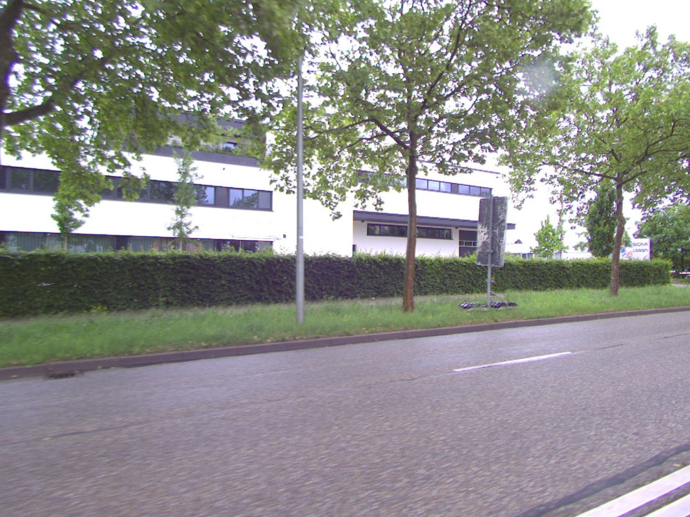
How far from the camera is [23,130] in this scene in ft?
41.3

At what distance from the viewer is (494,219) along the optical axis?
14.2m

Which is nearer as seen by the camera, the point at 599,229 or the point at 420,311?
the point at 420,311

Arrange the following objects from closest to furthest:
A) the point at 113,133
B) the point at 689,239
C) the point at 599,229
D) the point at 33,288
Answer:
1. the point at 33,288
2. the point at 113,133
3. the point at 599,229
4. the point at 689,239

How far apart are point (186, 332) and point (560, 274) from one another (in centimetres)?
2176

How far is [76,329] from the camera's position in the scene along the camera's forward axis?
29.0 ft

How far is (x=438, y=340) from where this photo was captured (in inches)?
371

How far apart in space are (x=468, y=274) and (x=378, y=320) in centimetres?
1128

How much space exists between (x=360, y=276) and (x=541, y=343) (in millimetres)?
9358

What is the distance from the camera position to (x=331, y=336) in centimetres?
976

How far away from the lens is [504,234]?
13.9 meters

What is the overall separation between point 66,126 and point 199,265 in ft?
17.3

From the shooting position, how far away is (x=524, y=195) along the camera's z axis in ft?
69.4

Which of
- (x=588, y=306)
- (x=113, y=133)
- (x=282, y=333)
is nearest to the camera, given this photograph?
(x=282, y=333)

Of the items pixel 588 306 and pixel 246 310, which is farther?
pixel 588 306

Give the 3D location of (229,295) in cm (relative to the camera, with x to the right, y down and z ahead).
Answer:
(-374, 114, 1489)

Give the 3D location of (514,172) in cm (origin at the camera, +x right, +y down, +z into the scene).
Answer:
(719, -354, 2016)

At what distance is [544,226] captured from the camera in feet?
165

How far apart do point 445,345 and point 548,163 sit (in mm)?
14009

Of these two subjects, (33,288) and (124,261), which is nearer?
(33,288)

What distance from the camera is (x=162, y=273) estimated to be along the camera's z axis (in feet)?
45.9

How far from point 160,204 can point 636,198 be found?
2779 cm

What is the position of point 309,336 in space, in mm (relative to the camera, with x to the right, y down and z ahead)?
(-731, 1529, 9508)
